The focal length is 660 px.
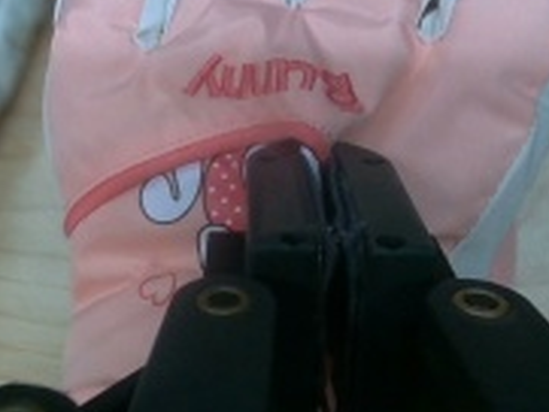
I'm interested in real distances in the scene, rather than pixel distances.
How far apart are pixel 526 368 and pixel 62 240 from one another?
0.127 metres

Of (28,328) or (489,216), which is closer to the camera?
(489,216)

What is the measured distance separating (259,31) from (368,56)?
0.069 feet

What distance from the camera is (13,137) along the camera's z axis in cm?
17.5

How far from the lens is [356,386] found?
81 millimetres

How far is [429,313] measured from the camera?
0.073 metres

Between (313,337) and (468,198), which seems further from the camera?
(468,198)

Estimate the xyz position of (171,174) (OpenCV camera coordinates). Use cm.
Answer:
(-1.9, -0.6, 12.1)

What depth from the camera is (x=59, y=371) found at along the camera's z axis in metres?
0.152

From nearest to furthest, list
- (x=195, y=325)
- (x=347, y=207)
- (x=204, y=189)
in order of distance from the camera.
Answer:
1. (x=195, y=325)
2. (x=347, y=207)
3. (x=204, y=189)

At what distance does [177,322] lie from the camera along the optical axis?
0.069m

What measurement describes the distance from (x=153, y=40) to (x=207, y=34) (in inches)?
0.53

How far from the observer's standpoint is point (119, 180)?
124 millimetres

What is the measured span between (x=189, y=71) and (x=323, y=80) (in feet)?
0.084

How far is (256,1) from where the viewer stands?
0.425 feet

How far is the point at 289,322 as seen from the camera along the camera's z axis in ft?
0.264

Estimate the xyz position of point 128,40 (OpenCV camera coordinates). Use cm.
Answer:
(-3.0, -3.4, 13.2)

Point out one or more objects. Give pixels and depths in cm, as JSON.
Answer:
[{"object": "glove", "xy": [319, 34], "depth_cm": 12.4}]
